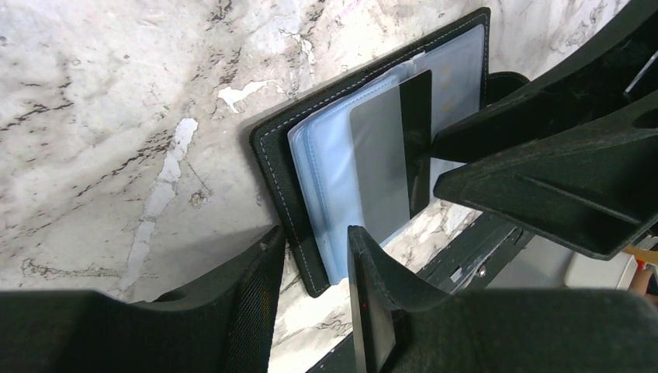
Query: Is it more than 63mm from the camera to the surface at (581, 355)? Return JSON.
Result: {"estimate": false}
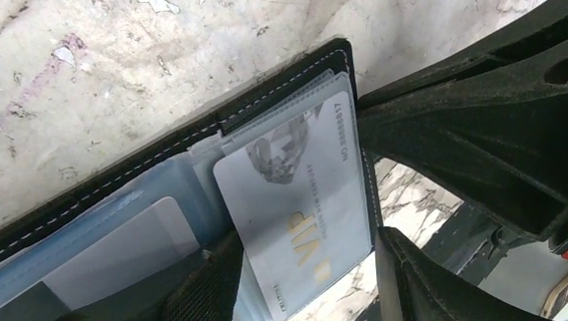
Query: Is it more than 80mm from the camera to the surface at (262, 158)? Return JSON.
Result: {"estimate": true}
